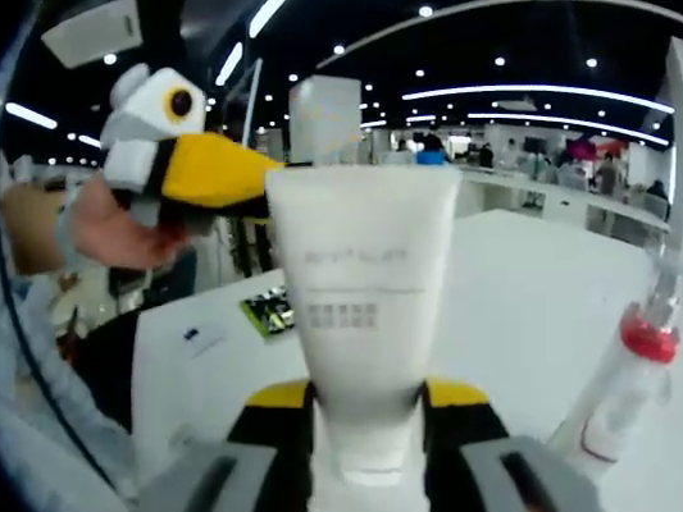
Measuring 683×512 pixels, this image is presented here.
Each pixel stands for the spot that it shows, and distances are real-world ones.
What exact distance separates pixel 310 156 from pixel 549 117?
459.2 centimetres

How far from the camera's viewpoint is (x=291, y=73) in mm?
3952

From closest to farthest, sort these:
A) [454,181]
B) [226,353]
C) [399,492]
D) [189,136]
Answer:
[454,181] → [189,136] → [399,492] → [226,353]

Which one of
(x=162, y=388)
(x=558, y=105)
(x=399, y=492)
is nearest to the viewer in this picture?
(x=399, y=492)

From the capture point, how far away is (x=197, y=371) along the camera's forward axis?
0.809ft

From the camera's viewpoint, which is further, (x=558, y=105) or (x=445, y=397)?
(x=558, y=105)

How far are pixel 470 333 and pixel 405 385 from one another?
0.231 meters

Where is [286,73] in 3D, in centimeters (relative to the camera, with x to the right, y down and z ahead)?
(-106.7, -325.6, 393.9)

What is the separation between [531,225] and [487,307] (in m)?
0.593

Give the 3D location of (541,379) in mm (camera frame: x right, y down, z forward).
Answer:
(194, 123, 189)

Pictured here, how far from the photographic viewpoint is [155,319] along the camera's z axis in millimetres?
343

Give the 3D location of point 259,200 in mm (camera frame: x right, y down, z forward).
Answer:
(-41, -28, 127)

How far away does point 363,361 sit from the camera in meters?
0.086

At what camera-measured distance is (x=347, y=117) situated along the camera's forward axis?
156.92 inches

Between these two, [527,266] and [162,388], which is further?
[527,266]

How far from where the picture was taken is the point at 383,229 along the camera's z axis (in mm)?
69

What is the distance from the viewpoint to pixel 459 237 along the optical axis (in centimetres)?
61.7

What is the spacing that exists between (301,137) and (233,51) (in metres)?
1.883

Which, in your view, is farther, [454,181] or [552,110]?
[552,110]

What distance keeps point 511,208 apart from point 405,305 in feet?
12.142

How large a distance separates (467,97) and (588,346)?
590.7cm

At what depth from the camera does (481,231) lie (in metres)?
0.666

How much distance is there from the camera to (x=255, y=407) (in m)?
0.082
